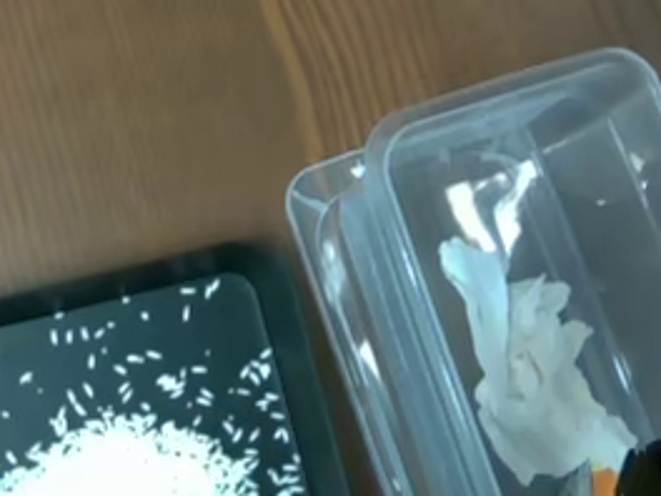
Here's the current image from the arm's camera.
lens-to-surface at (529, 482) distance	40.2 cm
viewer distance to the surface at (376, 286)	40.2 cm
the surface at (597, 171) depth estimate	40.3 cm
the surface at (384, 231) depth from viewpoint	32.9 cm
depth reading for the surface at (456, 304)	40.1 cm
